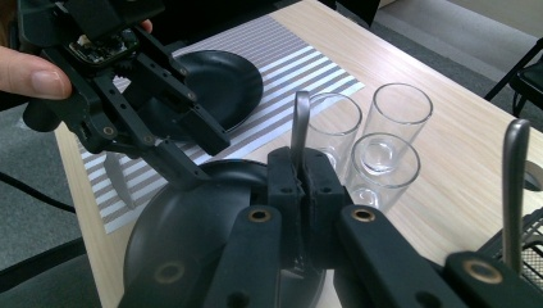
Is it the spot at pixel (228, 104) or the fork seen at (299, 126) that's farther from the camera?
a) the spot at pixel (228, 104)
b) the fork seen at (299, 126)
a
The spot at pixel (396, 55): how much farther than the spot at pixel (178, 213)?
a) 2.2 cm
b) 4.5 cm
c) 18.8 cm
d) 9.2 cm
c
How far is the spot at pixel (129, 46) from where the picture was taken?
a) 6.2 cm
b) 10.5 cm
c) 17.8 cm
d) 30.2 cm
c
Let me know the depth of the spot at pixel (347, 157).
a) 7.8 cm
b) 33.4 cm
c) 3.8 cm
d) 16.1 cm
b
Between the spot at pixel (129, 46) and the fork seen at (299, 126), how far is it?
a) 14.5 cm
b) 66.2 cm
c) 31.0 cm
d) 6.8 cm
a
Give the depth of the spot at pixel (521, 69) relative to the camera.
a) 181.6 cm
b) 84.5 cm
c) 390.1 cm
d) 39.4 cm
b
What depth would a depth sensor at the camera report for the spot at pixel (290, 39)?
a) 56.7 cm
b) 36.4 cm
a
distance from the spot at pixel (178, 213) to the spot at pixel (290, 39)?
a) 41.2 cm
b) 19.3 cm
a
